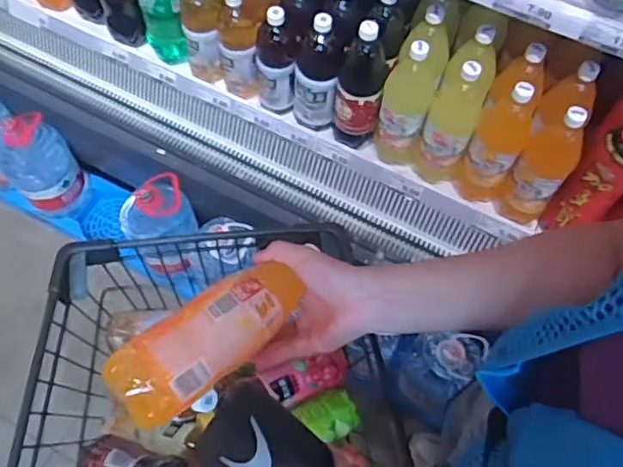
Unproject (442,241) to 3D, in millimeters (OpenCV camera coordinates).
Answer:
(257, 16, 1182)

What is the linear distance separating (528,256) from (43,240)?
1.388 metres

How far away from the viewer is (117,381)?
46.2 cm

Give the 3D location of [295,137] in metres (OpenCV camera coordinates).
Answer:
(-0.033, -0.195, 1.224)

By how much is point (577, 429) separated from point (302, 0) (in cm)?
98.5

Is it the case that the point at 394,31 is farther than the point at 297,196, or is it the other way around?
the point at 297,196

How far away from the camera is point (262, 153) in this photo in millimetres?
1274

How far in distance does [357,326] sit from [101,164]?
1.131 metres

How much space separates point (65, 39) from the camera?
136.0cm

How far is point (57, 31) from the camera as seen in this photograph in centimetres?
135.8

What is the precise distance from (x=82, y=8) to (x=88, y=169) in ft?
1.245

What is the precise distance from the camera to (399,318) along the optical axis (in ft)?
1.556

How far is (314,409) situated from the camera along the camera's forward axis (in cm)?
76.5

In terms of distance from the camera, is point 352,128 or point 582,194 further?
point 352,128

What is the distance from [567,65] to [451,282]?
71.3 centimetres

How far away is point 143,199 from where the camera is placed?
3.928ft

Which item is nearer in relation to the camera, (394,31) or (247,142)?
(394,31)

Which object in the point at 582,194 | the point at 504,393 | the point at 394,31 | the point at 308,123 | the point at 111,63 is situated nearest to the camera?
the point at 504,393

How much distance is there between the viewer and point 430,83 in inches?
41.75

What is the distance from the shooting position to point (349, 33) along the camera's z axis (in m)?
1.105

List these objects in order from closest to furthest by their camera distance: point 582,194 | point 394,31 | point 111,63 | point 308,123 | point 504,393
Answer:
point 504,393, point 582,194, point 394,31, point 308,123, point 111,63

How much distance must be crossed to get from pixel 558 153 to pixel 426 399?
24.45 inches

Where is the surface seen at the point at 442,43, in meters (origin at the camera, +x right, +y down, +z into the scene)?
(0.224, -0.324, 1.023)
